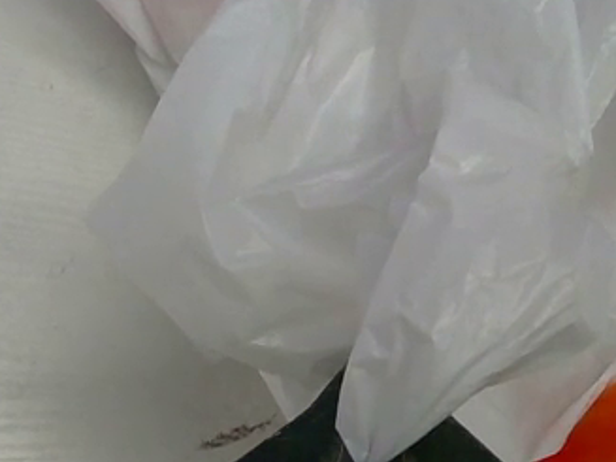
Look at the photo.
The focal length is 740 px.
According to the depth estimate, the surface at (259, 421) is 0.272 m from the camera.
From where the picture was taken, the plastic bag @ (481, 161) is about 0.121 m away.
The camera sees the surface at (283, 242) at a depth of 0.152 m.
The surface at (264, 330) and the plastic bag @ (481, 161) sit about 0.061 m from each other.
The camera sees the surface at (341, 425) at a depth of 0.099 m.
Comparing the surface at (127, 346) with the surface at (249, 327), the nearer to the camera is the surface at (249, 327).
